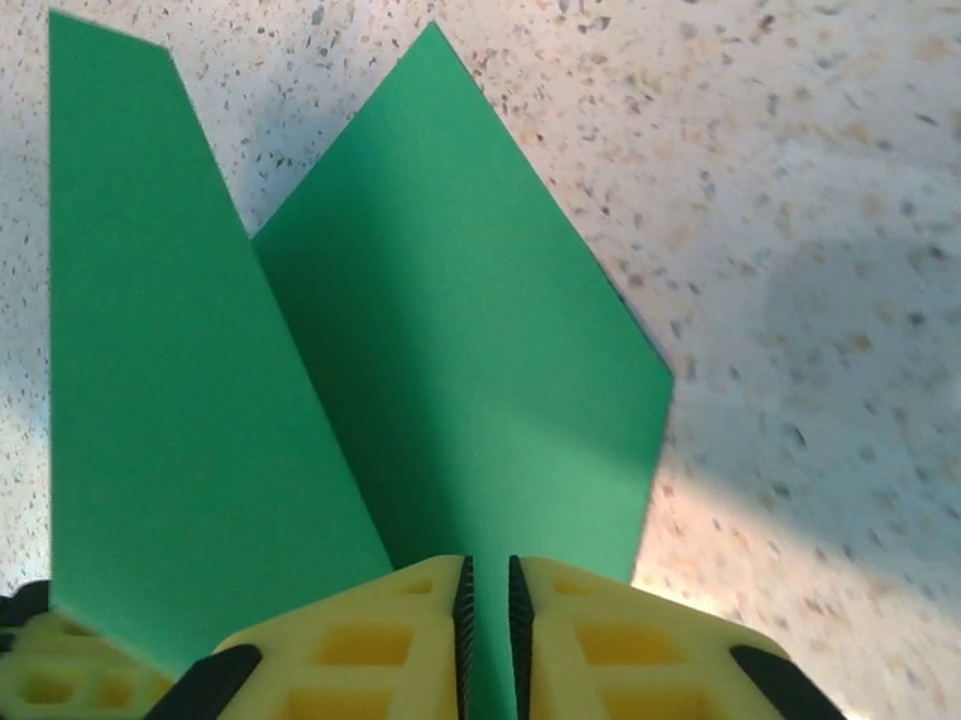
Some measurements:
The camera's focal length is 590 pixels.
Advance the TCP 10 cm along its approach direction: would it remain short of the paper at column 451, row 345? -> no
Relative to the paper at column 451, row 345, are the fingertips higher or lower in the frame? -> lower
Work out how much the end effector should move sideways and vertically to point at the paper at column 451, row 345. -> left by 0.9 cm, up by 1.4 cm
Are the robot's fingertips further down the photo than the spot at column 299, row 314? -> yes
